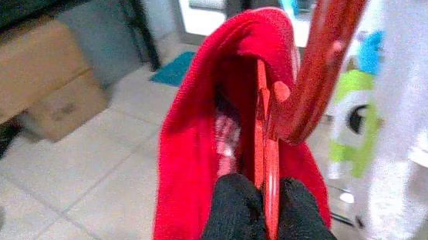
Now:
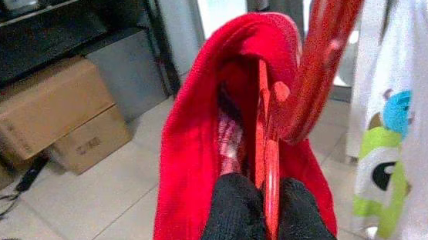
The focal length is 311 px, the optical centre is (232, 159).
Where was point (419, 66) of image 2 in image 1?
[391, 2]
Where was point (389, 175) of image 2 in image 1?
[362, 118]
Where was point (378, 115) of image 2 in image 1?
[352, 57]
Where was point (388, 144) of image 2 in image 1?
[362, 86]
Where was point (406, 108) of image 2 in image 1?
[378, 48]
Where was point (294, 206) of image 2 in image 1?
on the gripper
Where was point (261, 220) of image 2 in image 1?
on the gripper
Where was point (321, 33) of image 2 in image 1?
on the gripper
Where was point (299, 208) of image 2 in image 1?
on the gripper
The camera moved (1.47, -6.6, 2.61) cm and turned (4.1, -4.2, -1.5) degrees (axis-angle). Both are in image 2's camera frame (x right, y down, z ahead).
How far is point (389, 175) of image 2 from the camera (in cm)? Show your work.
Match in image 1: (362, 118)
Lens distortion: small
Without the rotation = (362, 118) rotated by (-4.1, 4.2, 1.5) degrees = (389, 143)
Parallax in y = 143 - 175 = -32 px
Pixels from centre = 143 - 159 = -16 px
Depth = (focal length * move down - pixels from centre * move ahead) / parallax = (311 * (-6.6) - (-16) * 2.61) / (-32) = (-2052.6 - (-41.76)) / (-32) = -2010.84 / (-32) = 62.8 cm
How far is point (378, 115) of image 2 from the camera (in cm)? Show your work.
Match in image 1: (352, 57)
Lens distortion: small
Without the rotation = (352, 57) rotated by (-4.1, 4.2, 1.5) degrees = (379, 82)
Parallax in y = 82 - 115 = -33 px
Pixels from centre = 82 - 159 = -77 px
Depth = (focal length * move down - pixels from centre * move ahead) / parallax = (311 * (-6.6) - (-77) * 2.61) / (-33) = (-2052.6 - (-200.97)) / (-33) = -1851.63 / (-33) = 56.1 cm
